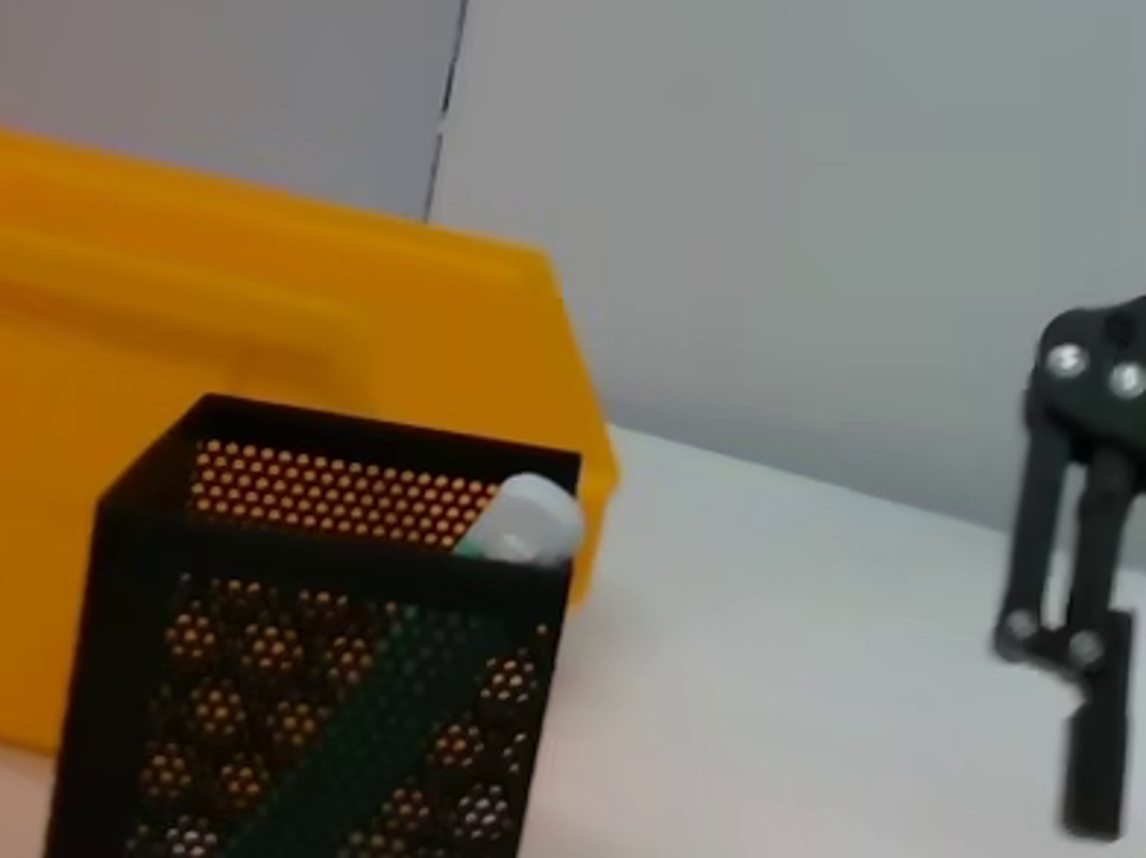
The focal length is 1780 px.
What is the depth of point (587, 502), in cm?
50.5
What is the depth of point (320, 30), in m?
0.76
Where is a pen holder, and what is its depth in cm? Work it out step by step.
Position in the image: (297, 704)
Opposite edges: (71, 664), (540, 736)
Apparent span = sqrt((540 - 71)**2 + (736 - 664)**2) = 474 px
True span ~ 6.9 cm
Distance = focal length * true span / apparent span = 1780 * 6.9 / 474 = 25.9 cm
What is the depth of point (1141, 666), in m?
0.64
